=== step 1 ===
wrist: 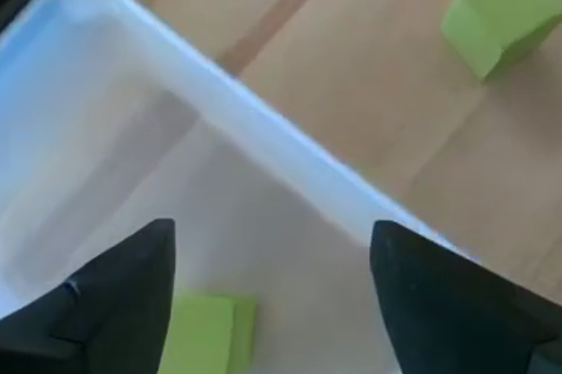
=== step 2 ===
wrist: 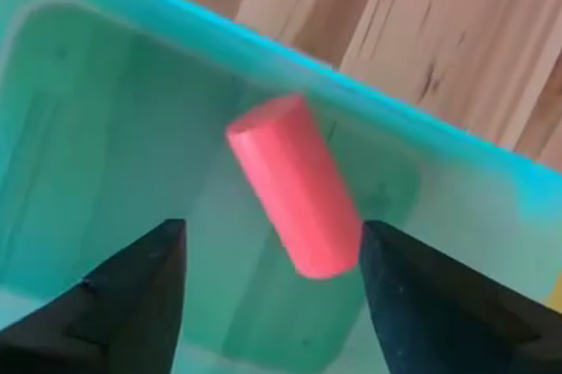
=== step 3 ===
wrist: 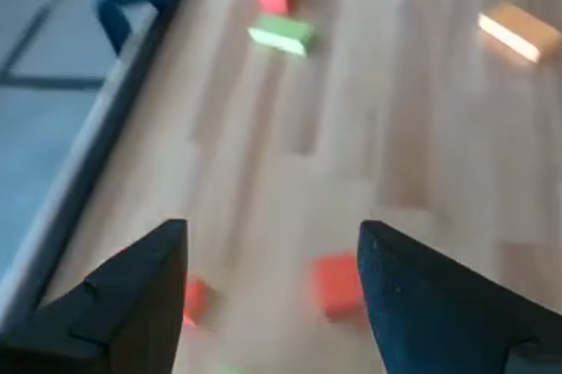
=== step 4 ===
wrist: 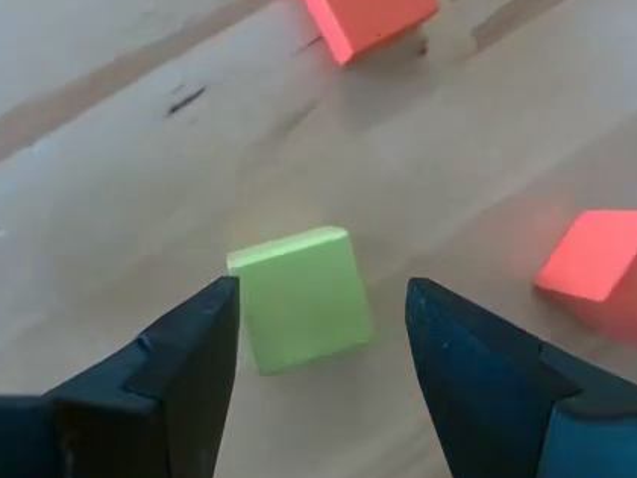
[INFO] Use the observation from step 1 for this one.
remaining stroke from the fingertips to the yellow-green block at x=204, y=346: 2 cm
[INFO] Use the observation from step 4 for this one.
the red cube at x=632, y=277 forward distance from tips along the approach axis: 2 cm
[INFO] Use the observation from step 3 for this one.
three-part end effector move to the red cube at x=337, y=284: 5 cm to the right, then 13 cm down, then 18 cm forward
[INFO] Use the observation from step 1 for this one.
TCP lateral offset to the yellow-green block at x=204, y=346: 2 cm to the left
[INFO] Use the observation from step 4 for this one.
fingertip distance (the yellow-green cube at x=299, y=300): 1 cm
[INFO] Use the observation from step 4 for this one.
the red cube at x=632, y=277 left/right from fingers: 8 cm to the right
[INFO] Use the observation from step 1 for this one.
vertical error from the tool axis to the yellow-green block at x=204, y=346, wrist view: 5 cm down
